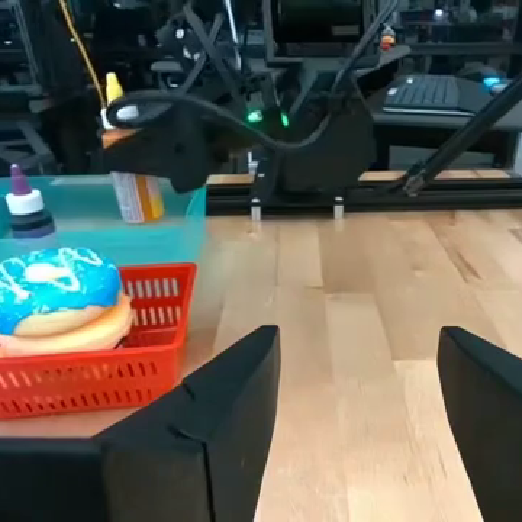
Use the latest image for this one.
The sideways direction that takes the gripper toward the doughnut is left.
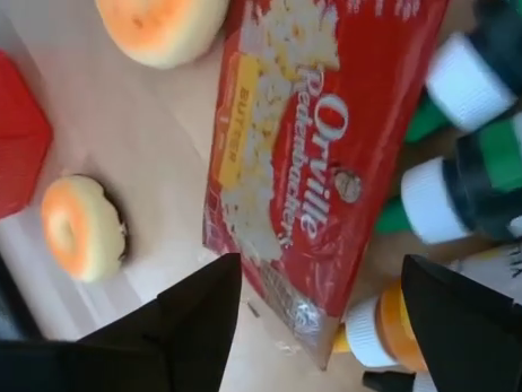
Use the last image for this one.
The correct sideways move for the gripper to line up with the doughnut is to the left.
